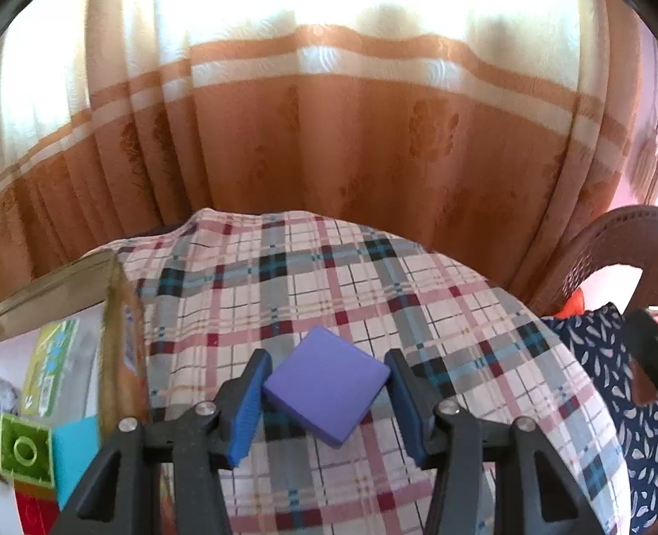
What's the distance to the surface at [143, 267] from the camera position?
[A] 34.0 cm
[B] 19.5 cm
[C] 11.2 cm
B
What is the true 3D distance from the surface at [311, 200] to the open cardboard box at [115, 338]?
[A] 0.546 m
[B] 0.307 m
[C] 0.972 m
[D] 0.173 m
B
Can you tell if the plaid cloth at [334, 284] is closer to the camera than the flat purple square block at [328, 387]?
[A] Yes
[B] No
B
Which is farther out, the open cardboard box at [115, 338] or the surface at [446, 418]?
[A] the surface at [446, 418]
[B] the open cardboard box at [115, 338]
B
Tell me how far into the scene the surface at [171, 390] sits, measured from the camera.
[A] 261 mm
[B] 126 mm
B
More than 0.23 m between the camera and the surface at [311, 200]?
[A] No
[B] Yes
B
